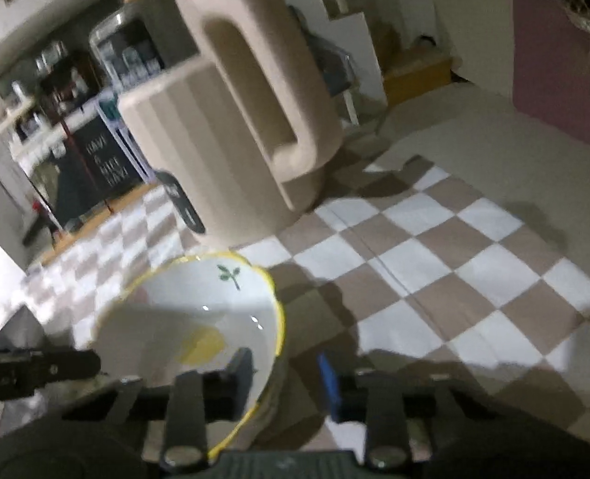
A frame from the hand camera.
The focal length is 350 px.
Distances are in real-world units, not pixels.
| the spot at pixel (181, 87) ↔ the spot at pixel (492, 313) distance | 235 mm. |
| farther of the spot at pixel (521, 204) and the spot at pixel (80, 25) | The spot at pixel (80, 25). |
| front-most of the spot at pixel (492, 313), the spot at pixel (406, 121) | The spot at pixel (492, 313). |
